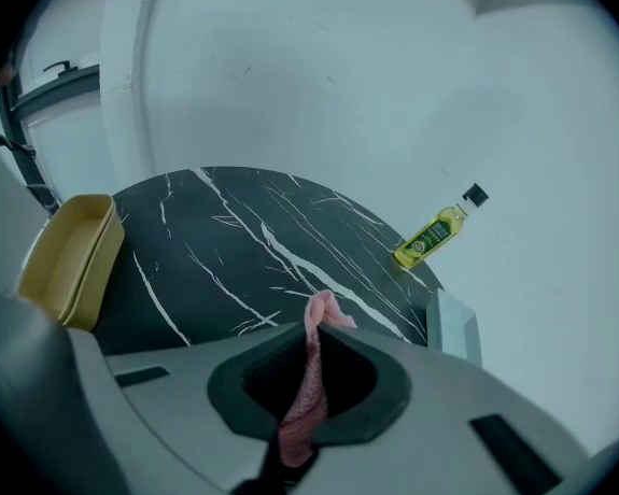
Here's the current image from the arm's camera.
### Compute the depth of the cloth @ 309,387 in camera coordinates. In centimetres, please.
Somewhere near 9.4cm.

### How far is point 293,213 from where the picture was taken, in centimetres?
Its depth is about 29.1cm.

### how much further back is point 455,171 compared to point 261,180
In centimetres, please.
Looks like 8.8cm.

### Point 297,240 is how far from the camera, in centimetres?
25.8cm.

